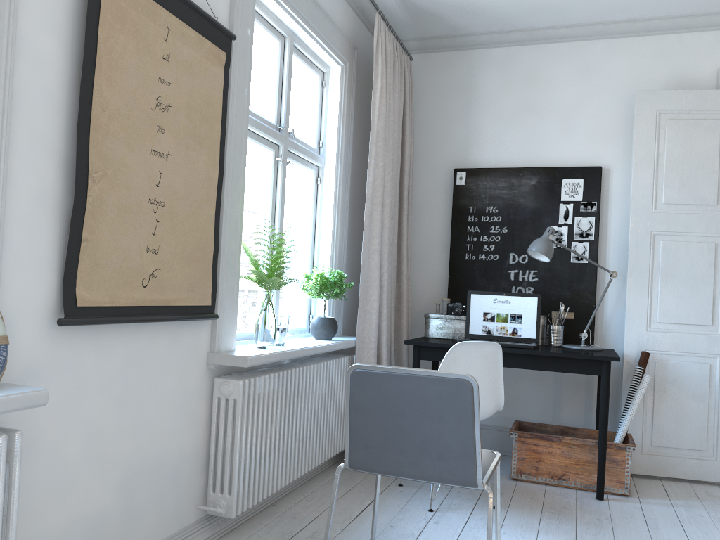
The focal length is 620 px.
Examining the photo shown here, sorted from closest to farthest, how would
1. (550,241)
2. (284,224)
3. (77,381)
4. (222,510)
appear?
(77,381), (222,510), (284,224), (550,241)

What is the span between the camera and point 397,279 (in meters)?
4.13

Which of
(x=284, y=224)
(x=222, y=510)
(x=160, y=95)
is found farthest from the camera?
(x=284, y=224)

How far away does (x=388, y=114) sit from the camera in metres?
3.78

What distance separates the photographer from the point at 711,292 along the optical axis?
12.1 ft

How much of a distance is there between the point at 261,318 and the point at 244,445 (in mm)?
551

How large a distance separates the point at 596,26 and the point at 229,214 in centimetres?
284

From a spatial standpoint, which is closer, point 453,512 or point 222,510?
point 222,510

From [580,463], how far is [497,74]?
2570mm

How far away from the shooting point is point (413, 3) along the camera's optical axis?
3.84 meters

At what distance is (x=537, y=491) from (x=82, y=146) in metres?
2.81

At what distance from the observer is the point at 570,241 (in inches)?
158

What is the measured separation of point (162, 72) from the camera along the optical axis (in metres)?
2.07

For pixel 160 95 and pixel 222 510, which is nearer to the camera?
pixel 160 95

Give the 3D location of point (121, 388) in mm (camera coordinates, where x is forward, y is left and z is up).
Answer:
(2019, 771, -347)

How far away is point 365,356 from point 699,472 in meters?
2.09

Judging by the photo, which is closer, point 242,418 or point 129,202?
point 129,202

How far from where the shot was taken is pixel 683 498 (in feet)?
11.1

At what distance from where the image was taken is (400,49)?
4071mm

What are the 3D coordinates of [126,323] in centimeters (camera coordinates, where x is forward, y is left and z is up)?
(203, 76, -14)

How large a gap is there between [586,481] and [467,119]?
96.1 inches

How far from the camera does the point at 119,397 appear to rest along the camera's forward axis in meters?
2.01

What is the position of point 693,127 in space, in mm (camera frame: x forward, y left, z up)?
(3742, -2003, 923)
